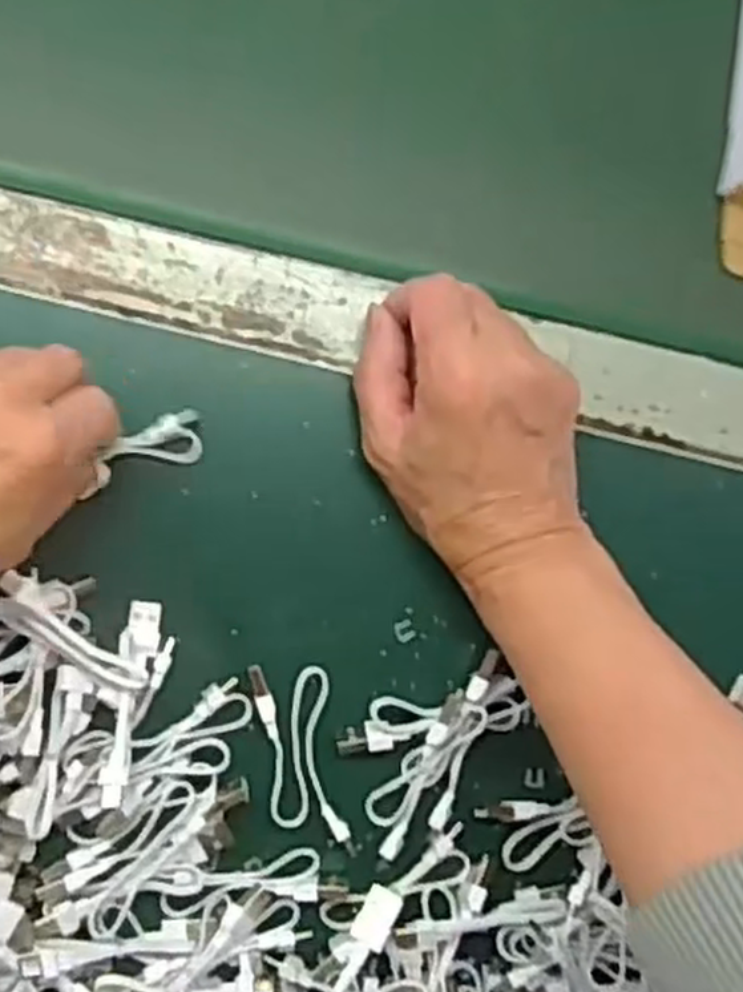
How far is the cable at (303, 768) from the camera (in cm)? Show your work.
Edges: (309, 665), (334, 845)
Actual size ≈ 7.3 cm
Size in pixels = √((334 - 309)² + (845 - 665)²) = 182 px
Focal length ≈ 1020 px
Depth = focal length · actual size / size in pixels = 1020 · 7.3 / 182 = 40.9 cm
